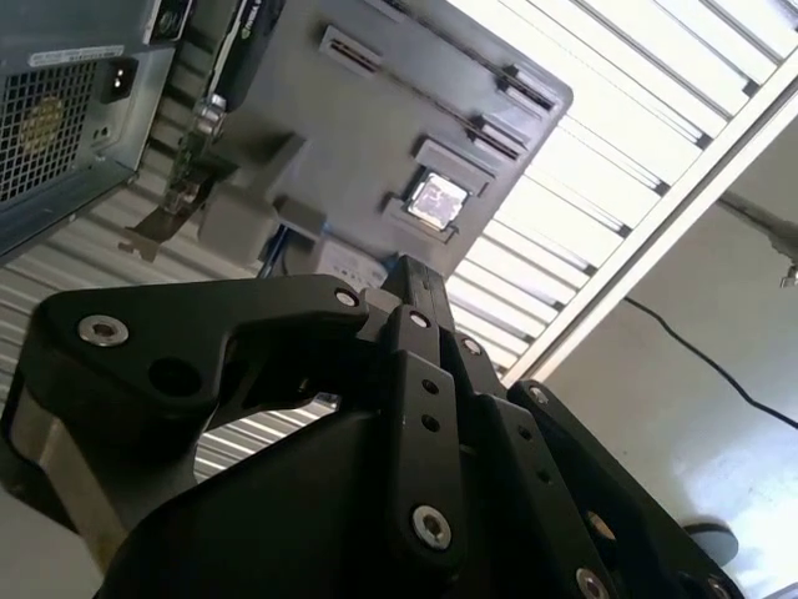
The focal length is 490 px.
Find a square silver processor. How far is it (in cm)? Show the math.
Location: (437, 200)
Edge pixels: (424, 223), (448, 180)
Size in pixels = sqrt((448 - 424)^2 + (223 - 180)^2) = 49 px
True size ≈ 3.4 cm
Depth = focal length * true size / size in pixels = 490 * 3.4 / 49 = 34.0 cm
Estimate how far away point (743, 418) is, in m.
1.43
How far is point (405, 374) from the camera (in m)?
0.09
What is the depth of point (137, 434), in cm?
6.6
